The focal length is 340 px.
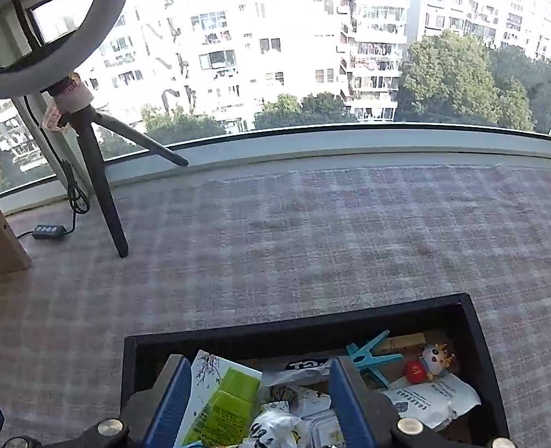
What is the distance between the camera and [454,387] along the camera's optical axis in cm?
24.9

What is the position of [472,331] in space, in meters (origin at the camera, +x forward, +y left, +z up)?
(0.257, -0.181, -0.090)

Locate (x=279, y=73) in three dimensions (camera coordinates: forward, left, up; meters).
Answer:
(0.446, -0.007, 0.215)

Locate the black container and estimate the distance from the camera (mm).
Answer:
[484,348], 245 mm

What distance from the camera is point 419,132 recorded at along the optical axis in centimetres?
50.0

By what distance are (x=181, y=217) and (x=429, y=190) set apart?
34.0 cm

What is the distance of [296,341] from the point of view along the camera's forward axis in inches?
11.24

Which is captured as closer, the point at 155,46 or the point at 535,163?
the point at 155,46

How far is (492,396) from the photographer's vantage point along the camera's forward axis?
0.215 metres

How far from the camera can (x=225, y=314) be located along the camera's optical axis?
337mm

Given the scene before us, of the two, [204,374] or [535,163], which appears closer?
[204,374]

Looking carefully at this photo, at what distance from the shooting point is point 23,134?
42.4 centimetres

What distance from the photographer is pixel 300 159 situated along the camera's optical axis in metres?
0.490

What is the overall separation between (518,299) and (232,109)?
1.520 ft

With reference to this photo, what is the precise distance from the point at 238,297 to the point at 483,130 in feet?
1.672

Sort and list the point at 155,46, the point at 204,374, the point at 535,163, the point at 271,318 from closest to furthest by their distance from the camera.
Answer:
the point at 204,374 → the point at 271,318 → the point at 155,46 → the point at 535,163

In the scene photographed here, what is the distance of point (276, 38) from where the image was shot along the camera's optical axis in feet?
1.341

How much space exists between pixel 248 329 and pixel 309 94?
0.350 m
